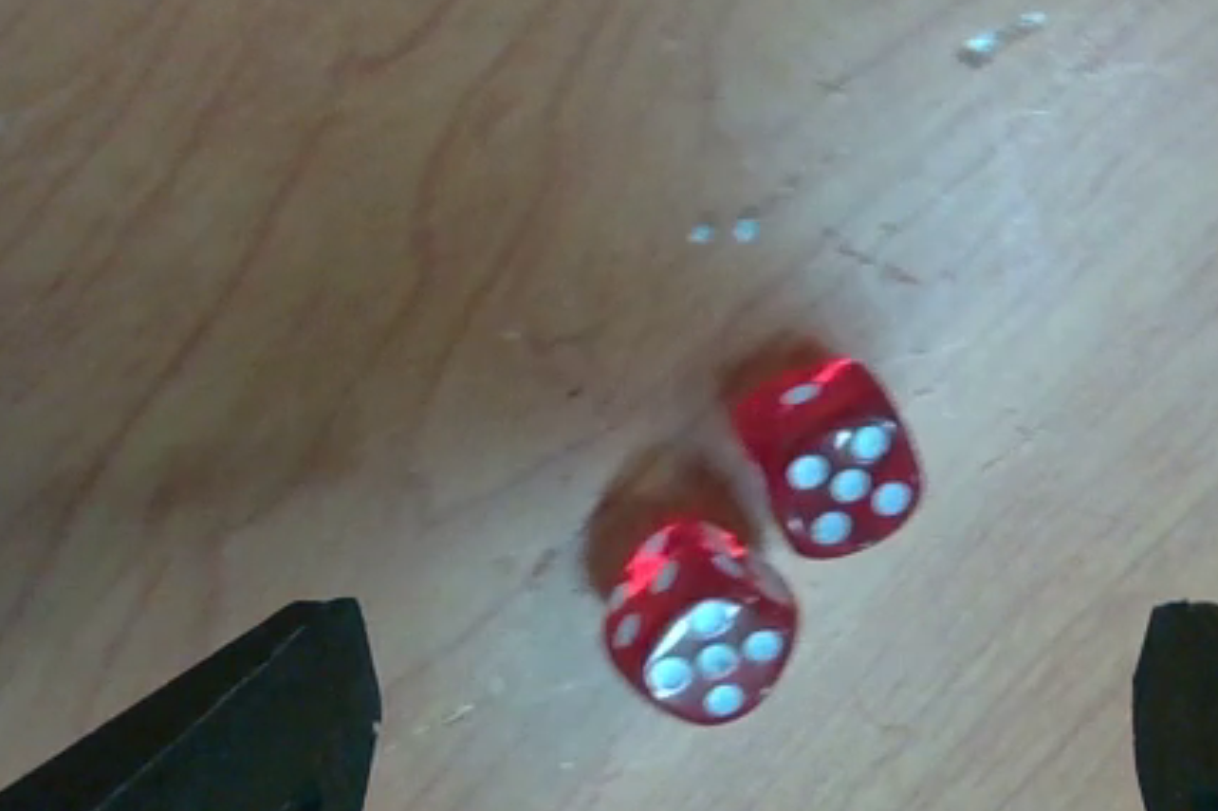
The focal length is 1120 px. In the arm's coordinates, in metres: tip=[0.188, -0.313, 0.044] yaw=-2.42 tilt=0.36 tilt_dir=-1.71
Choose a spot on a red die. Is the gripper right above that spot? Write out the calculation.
Red die: at (826, 436)
Spot straight below the gripper: (706, 575)
Offset right in the picture ~ 0.013 m
Offset up in the picture ~ 0.014 m
Picture right, in the arm's axes = (cos(yaw), sin(yaw)) = (cos(-2.42), sin(-2.42)) = (-0.751, -0.661)
Picture up, in the arm's axes = (-sin(yaw), cos(yaw)) = (0.661, -0.751)
Move = offset right * picture right + offset up * picture up = 0.013 * (-0.751, -0.661) + 0.014 * (0.661, -0.751) = (-0.001, -0.019) m
Target = tip + move = (0.188, -0.313) + (-0.001, -0.019) = (0.187, -0.332) m
Length of the move = sqrt((-0.001)**2 + (-0.019)**2) = 0.019 m
Lined up (within 0.02 m)? 0.019 < 0.02, so yes
